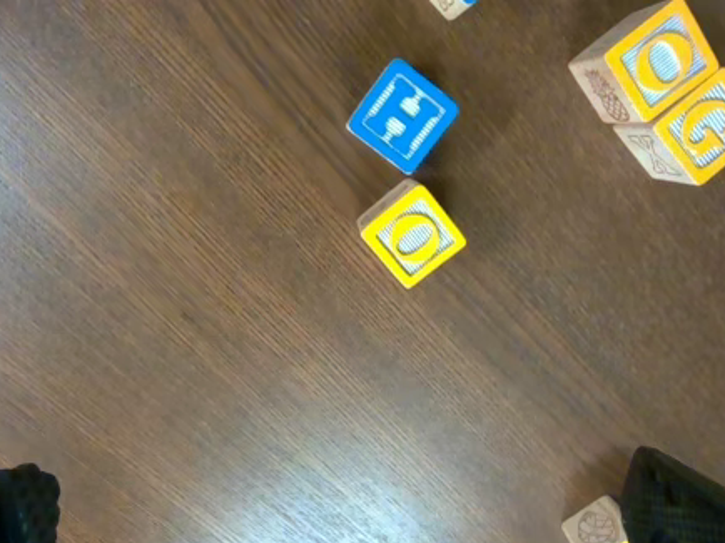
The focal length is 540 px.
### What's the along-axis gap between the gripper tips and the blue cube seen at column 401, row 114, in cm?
13.5

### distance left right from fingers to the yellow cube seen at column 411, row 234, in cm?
3.4 to the right

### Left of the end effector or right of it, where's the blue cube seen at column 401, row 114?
right

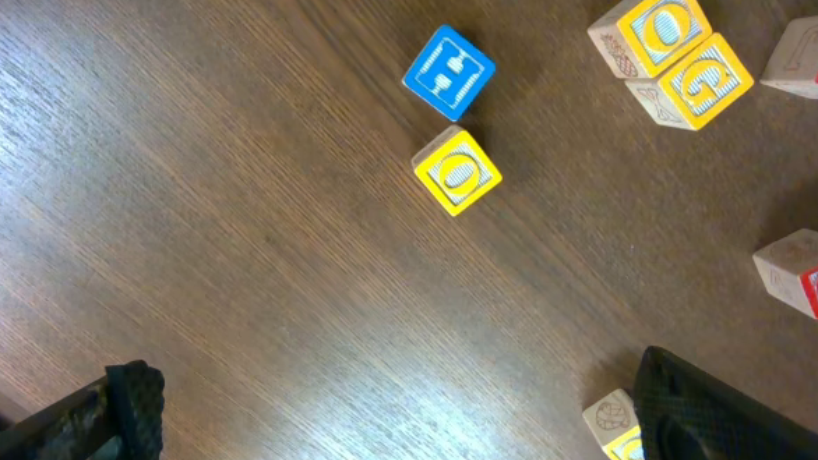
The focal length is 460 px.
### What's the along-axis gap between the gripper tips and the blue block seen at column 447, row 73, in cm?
13.4

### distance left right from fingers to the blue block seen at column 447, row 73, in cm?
2.7 to the right

